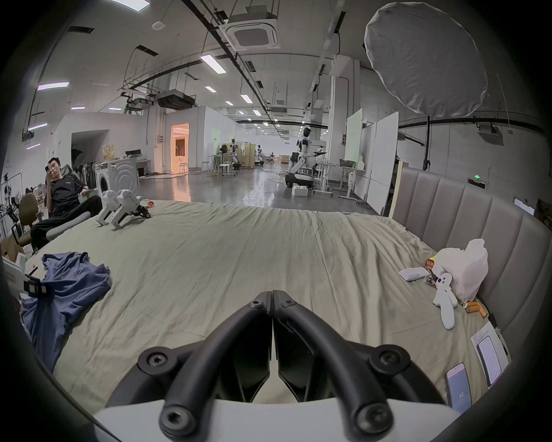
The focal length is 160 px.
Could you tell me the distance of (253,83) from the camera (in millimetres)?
5389

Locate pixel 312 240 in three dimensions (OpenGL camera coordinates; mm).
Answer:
(141, -73, -612)

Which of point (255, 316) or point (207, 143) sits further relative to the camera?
point (207, 143)

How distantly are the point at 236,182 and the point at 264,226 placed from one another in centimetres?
420.9

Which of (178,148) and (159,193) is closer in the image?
(159,193)

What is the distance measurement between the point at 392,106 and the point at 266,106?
5.620 metres

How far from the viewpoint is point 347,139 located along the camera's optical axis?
12.138 ft

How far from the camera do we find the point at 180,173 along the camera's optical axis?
5686 millimetres

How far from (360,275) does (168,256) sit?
1.921 feet

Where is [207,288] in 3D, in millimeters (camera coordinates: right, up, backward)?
(-165, -160, -348)

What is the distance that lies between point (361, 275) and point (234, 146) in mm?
7055

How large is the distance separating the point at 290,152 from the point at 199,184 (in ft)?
13.085

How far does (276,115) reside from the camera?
6425 mm

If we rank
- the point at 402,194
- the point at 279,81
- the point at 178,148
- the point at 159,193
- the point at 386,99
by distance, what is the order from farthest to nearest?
the point at 178,148 > the point at 279,81 > the point at 386,99 > the point at 159,193 > the point at 402,194

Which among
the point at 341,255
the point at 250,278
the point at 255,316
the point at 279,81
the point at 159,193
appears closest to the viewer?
the point at 255,316

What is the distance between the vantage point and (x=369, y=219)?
86.0 cm

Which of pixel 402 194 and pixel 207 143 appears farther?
pixel 207 143

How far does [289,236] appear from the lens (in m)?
0.625

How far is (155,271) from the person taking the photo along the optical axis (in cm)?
36.3

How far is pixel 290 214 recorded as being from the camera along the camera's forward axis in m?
0.854

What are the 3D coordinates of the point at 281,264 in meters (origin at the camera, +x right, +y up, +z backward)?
(0.015, -0.125, -0.464)

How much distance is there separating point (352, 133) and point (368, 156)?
875 millimetres

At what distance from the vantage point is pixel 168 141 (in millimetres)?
5685
